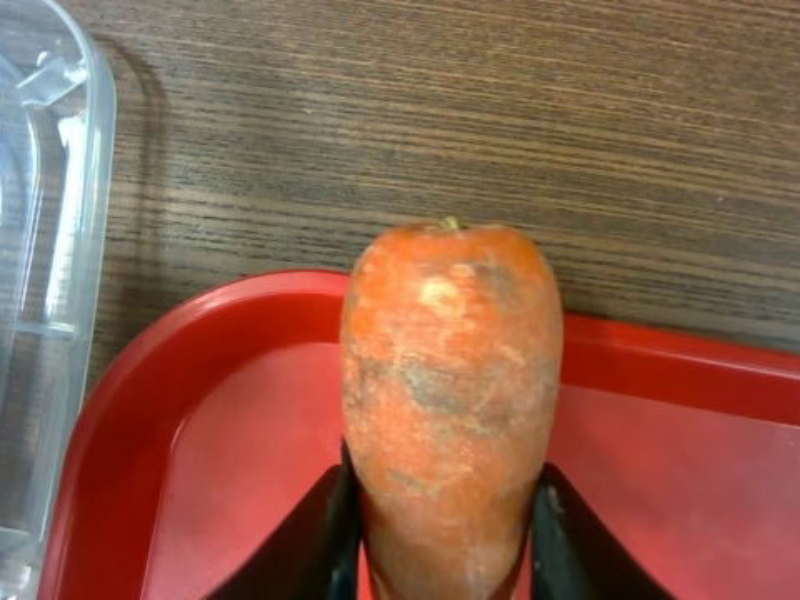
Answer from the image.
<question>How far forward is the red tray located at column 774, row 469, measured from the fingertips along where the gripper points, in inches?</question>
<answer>1.1 in</answer>
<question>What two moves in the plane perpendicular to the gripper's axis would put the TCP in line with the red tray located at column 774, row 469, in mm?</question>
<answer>Right: 79 mm, then down: 20 mm</answer>
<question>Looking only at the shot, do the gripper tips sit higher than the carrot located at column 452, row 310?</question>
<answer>No</answer>
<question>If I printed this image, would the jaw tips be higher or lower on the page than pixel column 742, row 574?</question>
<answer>Higher</answer>
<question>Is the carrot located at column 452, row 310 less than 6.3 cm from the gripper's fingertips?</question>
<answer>Yes</answer>
